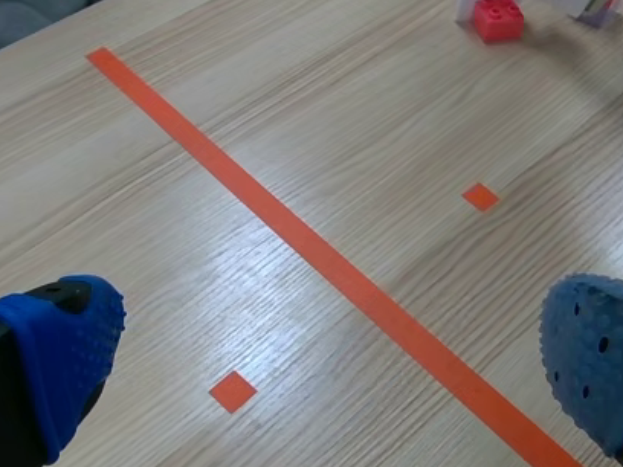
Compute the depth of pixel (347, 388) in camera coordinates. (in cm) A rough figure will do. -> about 34 cm
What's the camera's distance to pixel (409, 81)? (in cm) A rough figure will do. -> about 49 cm
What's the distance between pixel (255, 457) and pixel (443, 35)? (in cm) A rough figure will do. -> about 38 cm
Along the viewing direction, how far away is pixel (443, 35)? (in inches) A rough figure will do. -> about 21 in
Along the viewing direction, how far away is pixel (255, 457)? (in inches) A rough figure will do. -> about 13 in
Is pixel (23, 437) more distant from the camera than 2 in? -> yes
